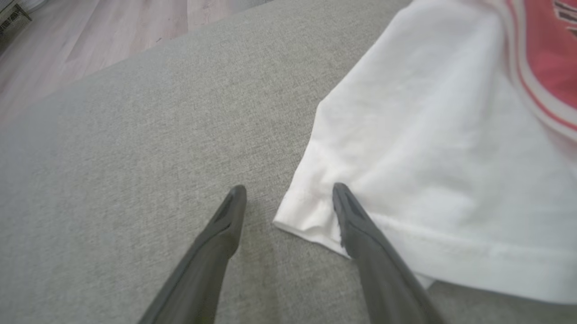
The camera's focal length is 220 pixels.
<question>Guess how far the surface at (x=281, y=184) is from the lens. Measure in centimeters. Tell me briefly.</question>
<answer>Close to 10.8 centimeters.</answer>
<question>Can you estimate how far the surface at (x=156, y=13) is from the surface at (x=241, y=297), in centimeters? Tell me briefly.</question>
<answer>Best guess: 163.9 centimeters.</answer>
<question>Which is the more distant of the surface at (x=85, y=25) and the surface at (x=354, y=60)? Answer in a sentence.</question>
<answer>It's the surface at (x=85, y=25).</answer>
<question>How far into the scene is the surface at (x=156, y=13), counting from the camera, in centimeters? Tell me briefly.</question>
<answer>Roughly 120.5 centimeters from the viewpoint.</answer>
